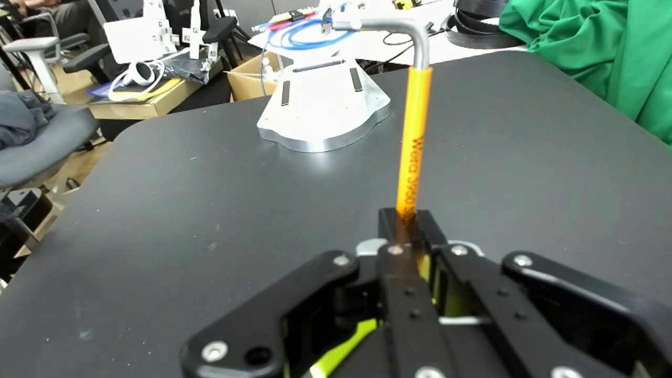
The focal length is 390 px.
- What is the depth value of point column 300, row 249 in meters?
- Around 0.361 meters
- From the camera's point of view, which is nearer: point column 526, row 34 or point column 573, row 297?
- Point column 573, row 297
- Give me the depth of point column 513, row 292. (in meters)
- Around 0.098 meters
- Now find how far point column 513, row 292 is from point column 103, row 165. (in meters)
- Around 0.604 meters
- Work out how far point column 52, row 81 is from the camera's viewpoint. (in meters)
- Around 1.592 meters
